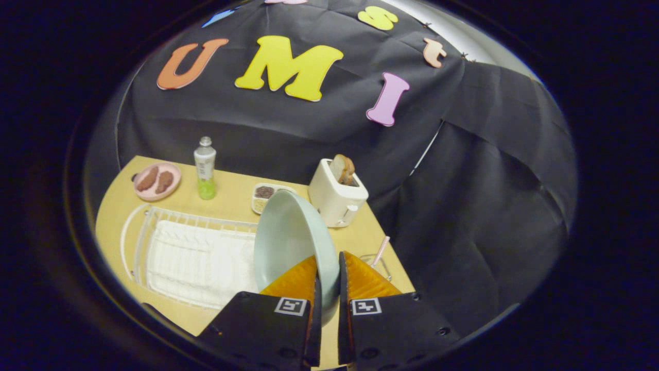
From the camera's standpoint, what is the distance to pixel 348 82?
52.2cm

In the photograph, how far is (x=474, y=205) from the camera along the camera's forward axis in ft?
1.833

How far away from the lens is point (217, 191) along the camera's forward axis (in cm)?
47.7

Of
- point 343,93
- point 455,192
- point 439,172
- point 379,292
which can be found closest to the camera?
point 379,292

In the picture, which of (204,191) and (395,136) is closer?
(204,191)

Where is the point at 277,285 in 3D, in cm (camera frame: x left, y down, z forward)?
(3.8, 7.2, 8.8)

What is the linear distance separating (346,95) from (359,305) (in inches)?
27.85

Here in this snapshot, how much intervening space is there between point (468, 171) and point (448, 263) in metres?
0.533

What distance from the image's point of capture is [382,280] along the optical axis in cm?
9.2

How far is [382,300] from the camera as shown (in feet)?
0.207

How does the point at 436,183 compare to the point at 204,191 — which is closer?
the point at 204,191

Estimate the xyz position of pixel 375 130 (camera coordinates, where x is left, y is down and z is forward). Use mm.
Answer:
(-191, -316, 709)

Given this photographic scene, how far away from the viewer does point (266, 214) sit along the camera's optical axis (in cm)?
24.1

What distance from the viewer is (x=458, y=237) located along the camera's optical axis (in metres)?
0.596

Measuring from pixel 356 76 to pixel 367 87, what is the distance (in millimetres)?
75

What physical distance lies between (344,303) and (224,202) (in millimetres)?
530

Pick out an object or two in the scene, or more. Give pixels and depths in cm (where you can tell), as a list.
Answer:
- white dish rack [190,257]
- pale plate [288,239]
- desk [231,188]: 52.5 cm
- basket [378,265]

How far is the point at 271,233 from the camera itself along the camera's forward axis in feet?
0.805
